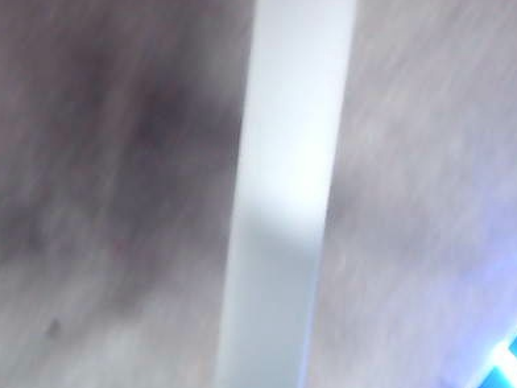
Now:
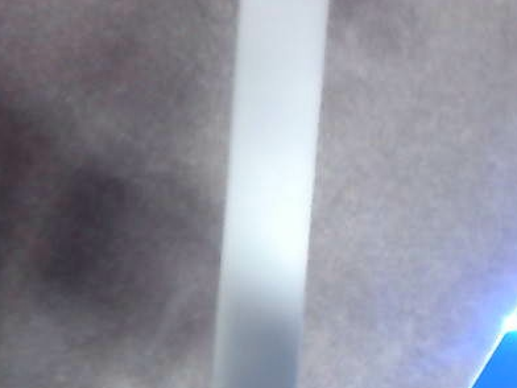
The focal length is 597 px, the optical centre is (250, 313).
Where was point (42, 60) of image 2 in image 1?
out of view
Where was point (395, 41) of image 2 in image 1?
out of view
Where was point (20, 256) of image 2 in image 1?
[128, 82]
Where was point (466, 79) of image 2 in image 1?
out of view
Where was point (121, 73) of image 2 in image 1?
out of view
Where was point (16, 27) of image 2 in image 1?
out of view
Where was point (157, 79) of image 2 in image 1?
out of view
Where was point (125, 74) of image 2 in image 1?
out of view
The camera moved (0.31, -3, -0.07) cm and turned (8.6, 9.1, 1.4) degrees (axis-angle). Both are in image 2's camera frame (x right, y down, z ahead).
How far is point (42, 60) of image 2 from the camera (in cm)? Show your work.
Same point in image 1: out of view, so can't triangulate
Depth: about 22.9 cm
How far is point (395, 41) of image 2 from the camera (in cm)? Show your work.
Same point in image 1: out of view, so can't triangulate
Depth: about 23.4 cm
